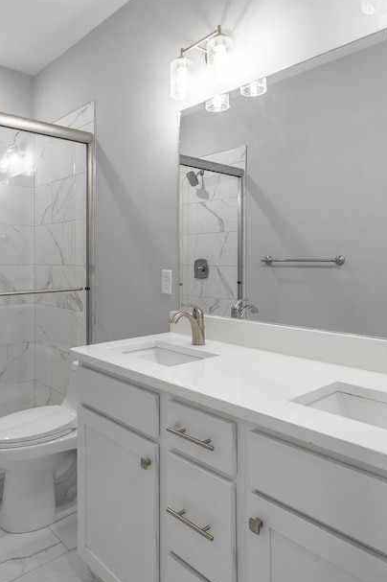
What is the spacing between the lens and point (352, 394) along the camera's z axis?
3.89ft

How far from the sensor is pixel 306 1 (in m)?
1.44

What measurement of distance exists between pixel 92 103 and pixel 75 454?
1.92 metres

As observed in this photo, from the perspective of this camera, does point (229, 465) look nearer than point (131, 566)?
Yes

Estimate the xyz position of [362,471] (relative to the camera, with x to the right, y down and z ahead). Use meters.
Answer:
(0.30, 0.32, 0.81)

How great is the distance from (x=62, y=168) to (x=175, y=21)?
1012mm

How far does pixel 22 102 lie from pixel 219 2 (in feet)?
6.04

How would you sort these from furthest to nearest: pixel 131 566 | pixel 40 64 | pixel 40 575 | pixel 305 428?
pixel 40 64
pixel 40 575
pixel 131 566
pixel 305 428

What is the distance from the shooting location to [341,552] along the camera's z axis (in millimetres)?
832

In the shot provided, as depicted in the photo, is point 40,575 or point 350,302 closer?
point 350,302

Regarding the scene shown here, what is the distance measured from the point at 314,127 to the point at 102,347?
3.53 feet

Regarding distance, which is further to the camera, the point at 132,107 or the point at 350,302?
the point at 132,107

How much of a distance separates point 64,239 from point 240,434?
184 cm

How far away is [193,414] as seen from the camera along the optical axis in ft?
3.75

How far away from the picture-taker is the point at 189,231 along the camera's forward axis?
191cm

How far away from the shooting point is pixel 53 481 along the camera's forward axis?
2117 mm

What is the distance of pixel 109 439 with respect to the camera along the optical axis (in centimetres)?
145

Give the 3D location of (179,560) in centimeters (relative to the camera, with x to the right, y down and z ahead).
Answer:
(-4, 72, 121)

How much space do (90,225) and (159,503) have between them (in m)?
1.64

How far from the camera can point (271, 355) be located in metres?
1.55

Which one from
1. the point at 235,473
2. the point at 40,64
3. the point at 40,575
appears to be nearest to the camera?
the point at 235,473

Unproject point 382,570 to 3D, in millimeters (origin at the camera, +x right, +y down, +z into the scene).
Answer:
(319, 470, 780)

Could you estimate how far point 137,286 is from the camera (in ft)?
7.26
